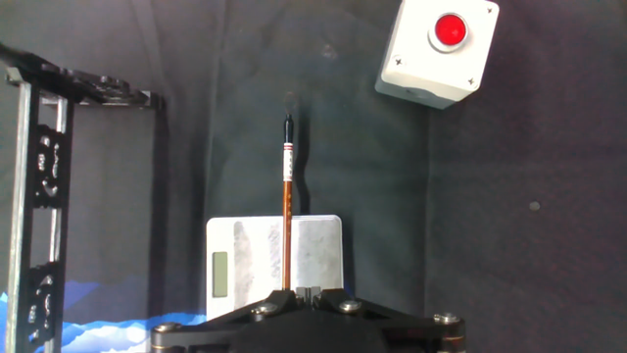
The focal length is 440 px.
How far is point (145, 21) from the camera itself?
43.6cm

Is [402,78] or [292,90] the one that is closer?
[402,78]

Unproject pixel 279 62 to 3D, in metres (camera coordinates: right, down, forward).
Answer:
(-0.036, -0.108, 0.436)

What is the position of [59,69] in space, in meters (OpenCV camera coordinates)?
(-0.187, -0.075, 0.323)

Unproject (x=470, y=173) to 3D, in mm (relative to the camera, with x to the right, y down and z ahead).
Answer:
(151, 1, 434)

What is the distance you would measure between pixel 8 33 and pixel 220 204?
0.266 m

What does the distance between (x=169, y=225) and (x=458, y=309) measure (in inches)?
11.35

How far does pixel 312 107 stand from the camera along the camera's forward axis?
0.435 metres

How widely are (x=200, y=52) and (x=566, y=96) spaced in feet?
1.191

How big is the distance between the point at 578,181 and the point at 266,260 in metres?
0.312

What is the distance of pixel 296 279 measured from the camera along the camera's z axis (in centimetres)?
41.4

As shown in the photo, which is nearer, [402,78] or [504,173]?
[402,78]

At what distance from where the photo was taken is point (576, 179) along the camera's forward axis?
43.5cm

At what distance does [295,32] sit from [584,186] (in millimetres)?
321

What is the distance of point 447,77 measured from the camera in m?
0.356

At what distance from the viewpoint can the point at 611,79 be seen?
17.33 inches

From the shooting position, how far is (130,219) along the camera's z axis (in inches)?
16.77

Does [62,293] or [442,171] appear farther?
[442,171]

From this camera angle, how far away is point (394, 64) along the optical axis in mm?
357

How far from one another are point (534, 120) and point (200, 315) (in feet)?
1.229

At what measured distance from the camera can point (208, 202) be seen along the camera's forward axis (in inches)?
16.85
